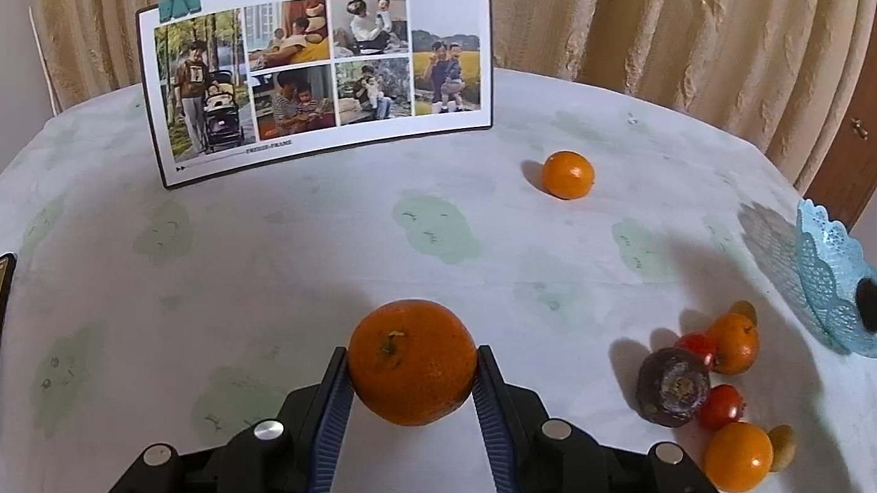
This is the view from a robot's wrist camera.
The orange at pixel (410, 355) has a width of 4cm.
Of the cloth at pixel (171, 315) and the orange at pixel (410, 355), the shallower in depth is the orange.
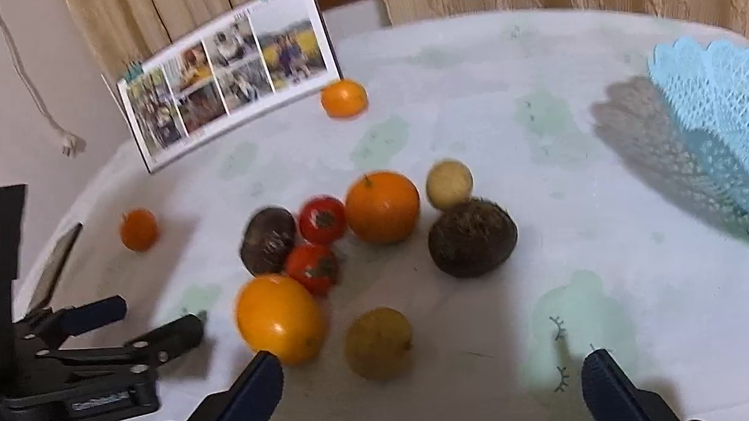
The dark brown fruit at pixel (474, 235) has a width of 4cm.
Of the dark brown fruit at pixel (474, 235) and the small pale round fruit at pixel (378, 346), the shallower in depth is the small pale round fruit.
